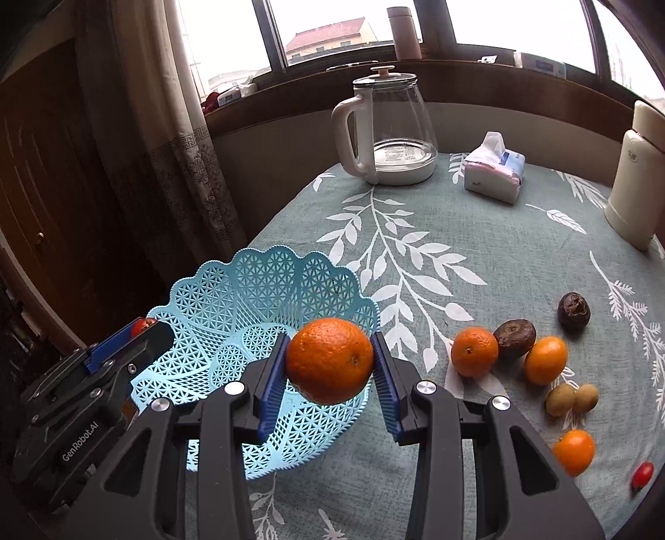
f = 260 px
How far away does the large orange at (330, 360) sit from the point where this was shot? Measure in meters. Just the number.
0.096

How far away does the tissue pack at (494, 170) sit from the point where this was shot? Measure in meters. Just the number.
0.307

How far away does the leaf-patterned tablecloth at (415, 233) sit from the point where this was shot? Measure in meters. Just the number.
0.310

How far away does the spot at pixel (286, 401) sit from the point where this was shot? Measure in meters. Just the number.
0.194

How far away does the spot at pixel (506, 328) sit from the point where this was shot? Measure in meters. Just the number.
0.177

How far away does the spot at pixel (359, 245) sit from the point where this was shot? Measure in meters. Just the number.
0.314

